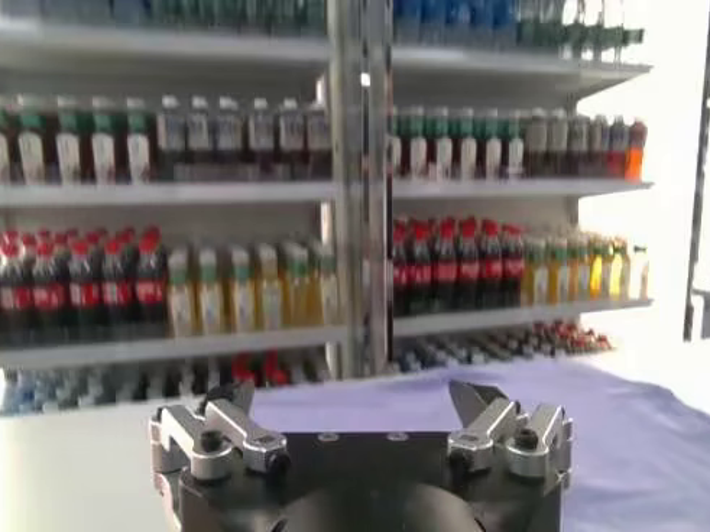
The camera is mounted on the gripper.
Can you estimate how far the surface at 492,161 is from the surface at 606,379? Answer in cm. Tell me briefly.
~48.0 centimetres
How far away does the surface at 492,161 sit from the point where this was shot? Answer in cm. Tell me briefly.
It's 88.5 centimetres away.
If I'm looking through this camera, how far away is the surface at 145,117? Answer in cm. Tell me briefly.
I'd estimate 70.8 centimetres.
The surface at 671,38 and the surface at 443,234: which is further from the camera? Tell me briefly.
Probably the surface at 671,38.
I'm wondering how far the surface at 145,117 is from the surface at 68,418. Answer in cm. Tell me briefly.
Looks like 47.6 centimetres.
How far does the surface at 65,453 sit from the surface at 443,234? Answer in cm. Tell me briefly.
66.1 centimetres or so.
